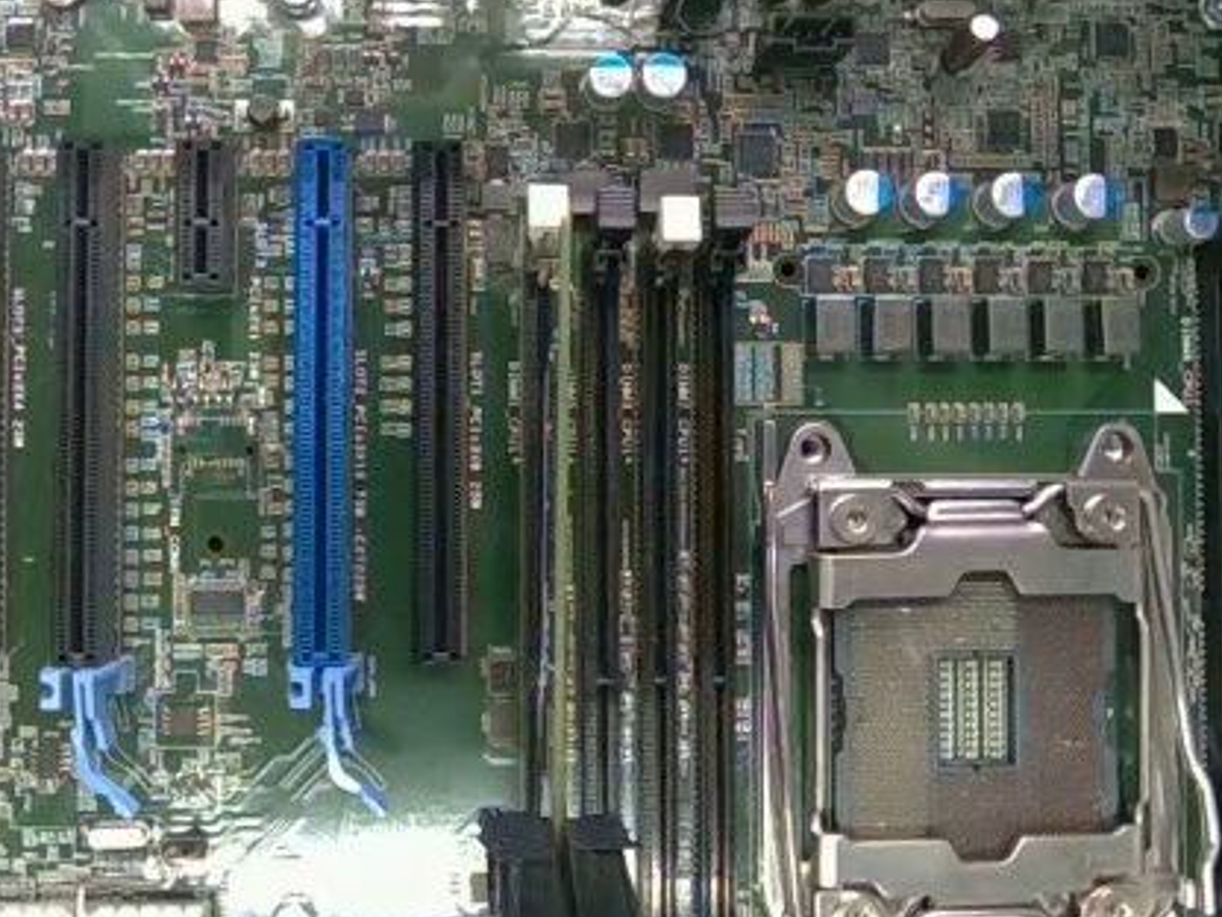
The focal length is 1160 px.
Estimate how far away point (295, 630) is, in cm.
19.7
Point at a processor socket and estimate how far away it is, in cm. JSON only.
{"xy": [976, 718], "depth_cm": 20.6}
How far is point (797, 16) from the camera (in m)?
0.200
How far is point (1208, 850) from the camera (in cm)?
20.5
